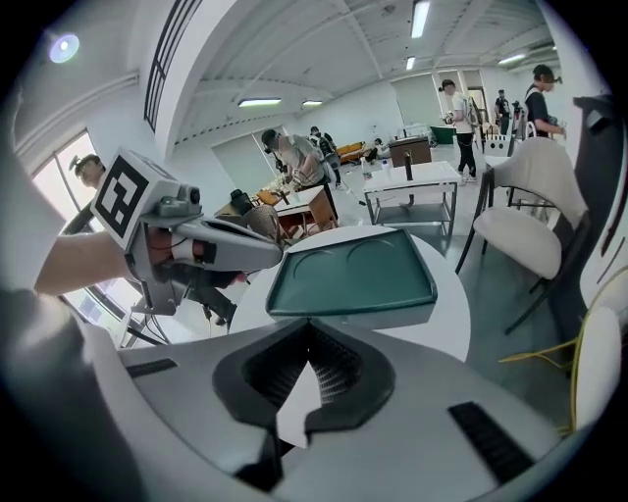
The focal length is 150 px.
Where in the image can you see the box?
(353, 274)

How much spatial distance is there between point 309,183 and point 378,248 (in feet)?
6.111

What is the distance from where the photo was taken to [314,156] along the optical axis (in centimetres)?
165.6

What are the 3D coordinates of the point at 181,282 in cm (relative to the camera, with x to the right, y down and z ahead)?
(-13.2, 3.7, 11.9)

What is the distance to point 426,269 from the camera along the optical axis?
159mm

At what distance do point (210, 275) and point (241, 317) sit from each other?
230 millimetres

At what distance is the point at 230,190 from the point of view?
11.077ft

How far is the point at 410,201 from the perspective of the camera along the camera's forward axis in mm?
1101

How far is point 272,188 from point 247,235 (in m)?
4.573

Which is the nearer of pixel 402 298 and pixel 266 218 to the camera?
pixel 402 298

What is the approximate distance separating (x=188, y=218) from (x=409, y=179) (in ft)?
3.866

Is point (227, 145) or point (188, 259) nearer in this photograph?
point (188, 259)

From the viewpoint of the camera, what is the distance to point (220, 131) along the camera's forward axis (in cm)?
287.3

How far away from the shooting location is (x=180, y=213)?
0.116m

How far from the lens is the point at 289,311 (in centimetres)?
21.1

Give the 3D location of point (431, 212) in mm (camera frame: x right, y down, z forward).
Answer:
(1013, -287, 1032)

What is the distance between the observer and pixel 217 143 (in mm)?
2898

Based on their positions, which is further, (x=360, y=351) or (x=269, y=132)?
(x=269, y=132)

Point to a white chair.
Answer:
[525, 235]
